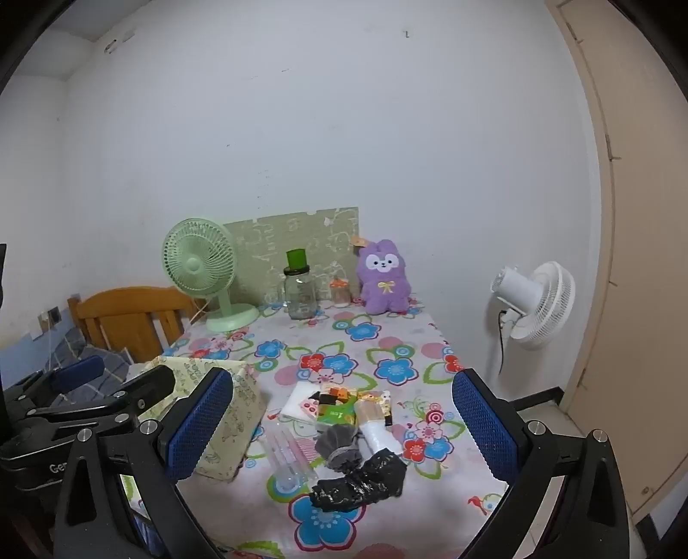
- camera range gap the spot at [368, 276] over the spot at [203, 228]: 15.1 cm.
